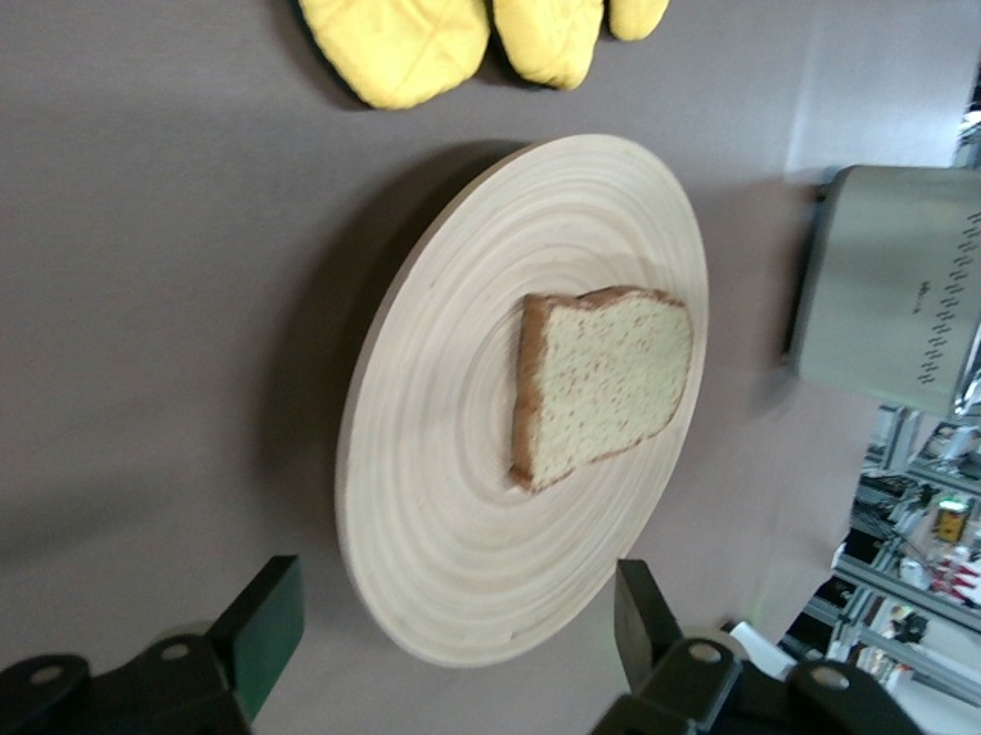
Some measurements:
In gripper-forward terms, how far away is the plate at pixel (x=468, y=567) from the tips? Measure in inches. Leave out the unit.
6.4
